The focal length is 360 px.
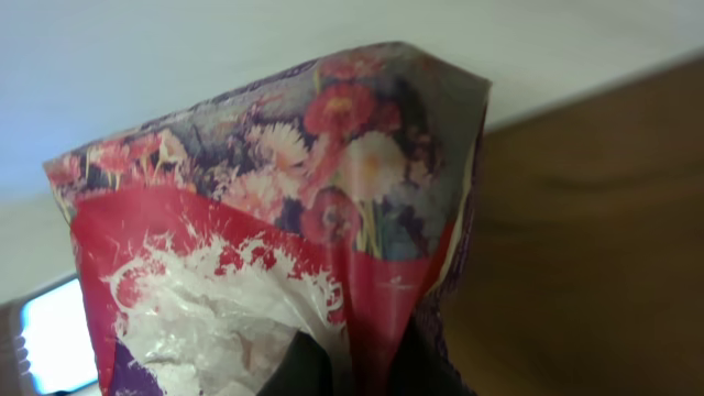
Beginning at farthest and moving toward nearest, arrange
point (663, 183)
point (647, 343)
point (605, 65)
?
1. point (605, 65)
2. point (663, 183)
3. point (647, 343)

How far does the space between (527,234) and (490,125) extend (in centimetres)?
11.2

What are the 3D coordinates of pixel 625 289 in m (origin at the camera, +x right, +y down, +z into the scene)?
(0.197, 0.067, 0.252)

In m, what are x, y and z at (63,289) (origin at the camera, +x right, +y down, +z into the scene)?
(-0.326, 0.107, 0.403)

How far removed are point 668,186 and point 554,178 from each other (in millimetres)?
79

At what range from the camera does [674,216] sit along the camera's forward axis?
266 mm

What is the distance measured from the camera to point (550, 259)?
27.6 centimetres

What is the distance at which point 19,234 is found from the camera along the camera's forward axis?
13.45 inches

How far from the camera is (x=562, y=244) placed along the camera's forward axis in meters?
0.278

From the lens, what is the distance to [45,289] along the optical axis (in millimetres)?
408

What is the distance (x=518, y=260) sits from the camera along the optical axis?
0.282 meters

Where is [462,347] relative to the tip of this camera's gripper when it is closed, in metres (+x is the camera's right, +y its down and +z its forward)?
(0.085, 0.077, 0.168)

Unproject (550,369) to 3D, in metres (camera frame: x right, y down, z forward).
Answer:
(0.138, 0.118, 0.241)

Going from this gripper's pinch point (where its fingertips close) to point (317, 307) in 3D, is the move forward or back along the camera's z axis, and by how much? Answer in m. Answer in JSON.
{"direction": "back", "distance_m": 0.025}

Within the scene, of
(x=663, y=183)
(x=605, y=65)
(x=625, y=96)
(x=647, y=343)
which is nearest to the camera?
(x=647, y=343)

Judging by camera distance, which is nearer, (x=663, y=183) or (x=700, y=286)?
(x=700, y=286)

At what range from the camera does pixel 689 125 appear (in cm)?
29.7

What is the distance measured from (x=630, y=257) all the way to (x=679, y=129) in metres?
0.130

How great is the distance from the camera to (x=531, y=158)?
322 millimetres

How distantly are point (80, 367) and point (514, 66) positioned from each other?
48.7 cm

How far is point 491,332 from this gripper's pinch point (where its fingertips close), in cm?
20.8

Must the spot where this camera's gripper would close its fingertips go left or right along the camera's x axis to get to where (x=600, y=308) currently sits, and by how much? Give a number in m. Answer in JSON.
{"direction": "right", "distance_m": 0.178}

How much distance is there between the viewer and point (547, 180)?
0.308 metres

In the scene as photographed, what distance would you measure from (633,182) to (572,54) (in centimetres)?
11.5

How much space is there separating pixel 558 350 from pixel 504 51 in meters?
0.228

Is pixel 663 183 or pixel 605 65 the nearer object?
pixel 663 183
